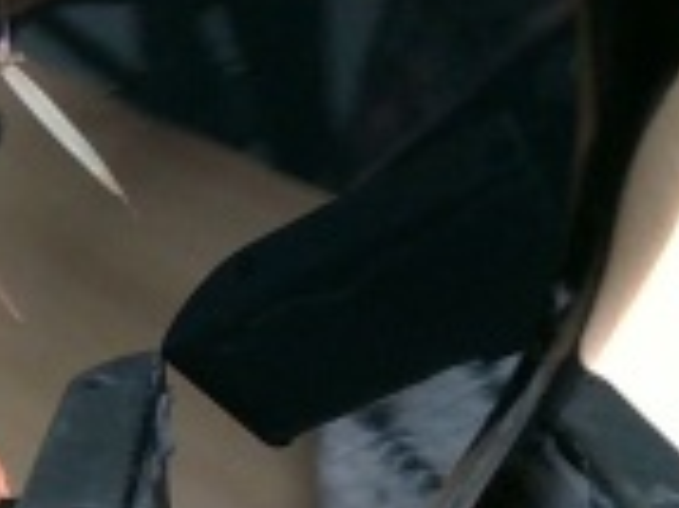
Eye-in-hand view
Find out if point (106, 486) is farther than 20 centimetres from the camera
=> No.
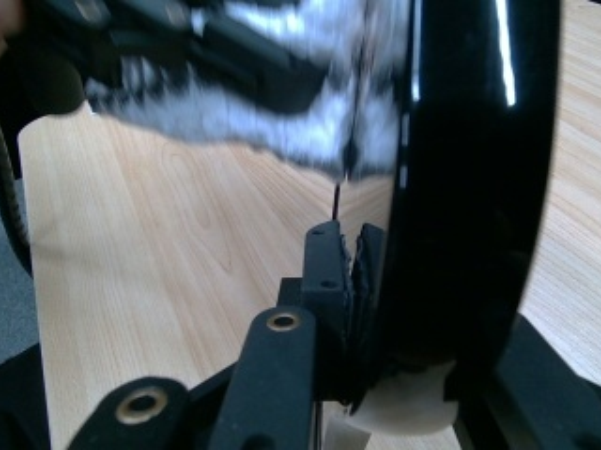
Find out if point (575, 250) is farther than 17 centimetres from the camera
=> Yes.
